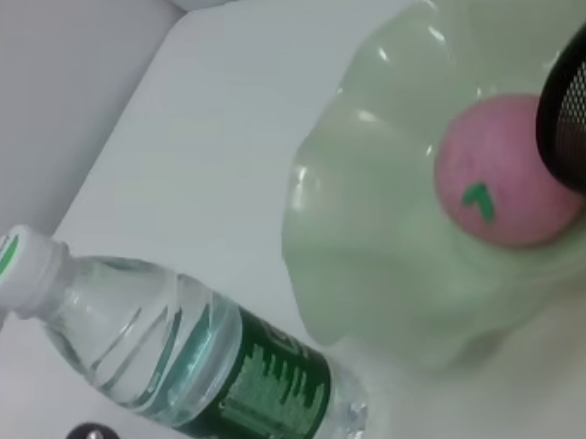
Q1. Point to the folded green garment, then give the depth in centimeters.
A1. I don't see the folded green garment anywhere in the frame.

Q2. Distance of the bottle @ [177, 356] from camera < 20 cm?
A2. No

